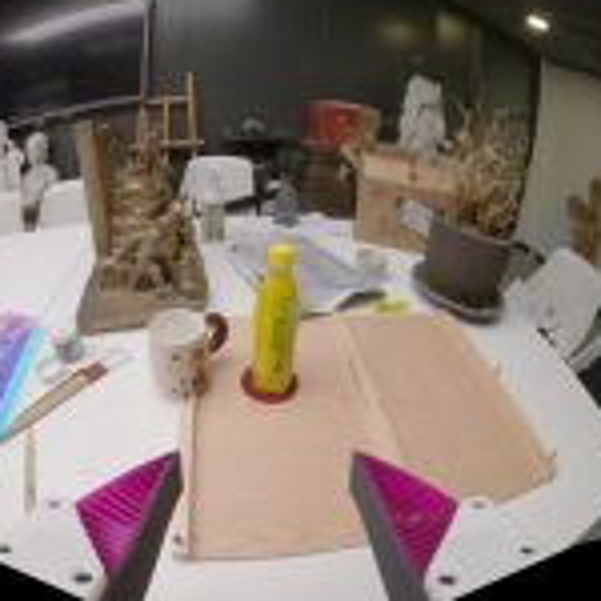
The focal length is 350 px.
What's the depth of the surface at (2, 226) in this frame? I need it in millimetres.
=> 1573 millimetres
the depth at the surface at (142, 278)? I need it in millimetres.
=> 751 millimetres
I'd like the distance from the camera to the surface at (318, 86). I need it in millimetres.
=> 2515 millimetres
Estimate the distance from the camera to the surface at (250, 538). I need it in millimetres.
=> 364 millimetres
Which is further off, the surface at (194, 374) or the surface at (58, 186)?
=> The surface at (58, 186)
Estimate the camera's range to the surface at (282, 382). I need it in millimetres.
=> 567 millimetres
